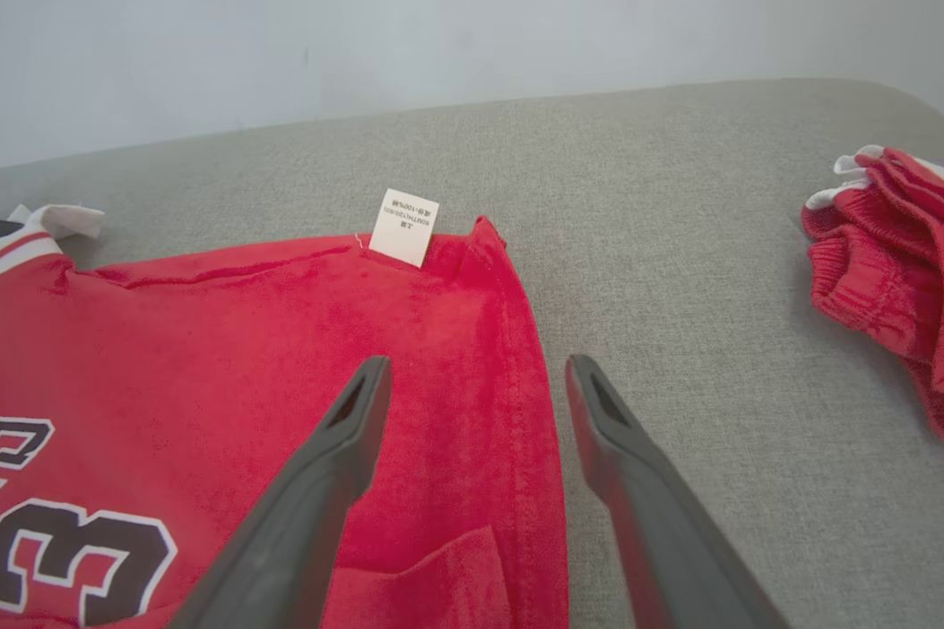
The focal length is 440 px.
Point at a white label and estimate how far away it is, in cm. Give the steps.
Pixel: (400, 240)
Opposite edges: (394, 257), (414, 195)
Apparent span = √((414 - 394)² + (257 - 195)²) = 65 px
Actual span ≈ 3.0 cm
Depth = focal length × actual span / apparent span = 440 × 3.0 / 65 = 20.3 cm
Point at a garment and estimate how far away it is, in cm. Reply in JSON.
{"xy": [133, 382], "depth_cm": 18.9}
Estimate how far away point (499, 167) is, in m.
0.27
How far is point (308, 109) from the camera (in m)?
0.52
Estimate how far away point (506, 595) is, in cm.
12.9
